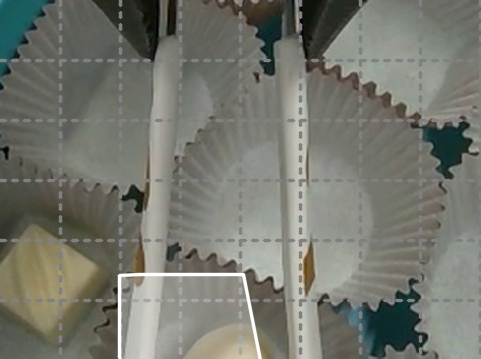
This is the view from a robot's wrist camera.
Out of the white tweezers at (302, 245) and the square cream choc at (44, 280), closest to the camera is the white tweezers.
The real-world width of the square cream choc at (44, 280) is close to 0.03 m.
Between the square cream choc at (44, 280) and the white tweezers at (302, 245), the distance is 0.08 m.
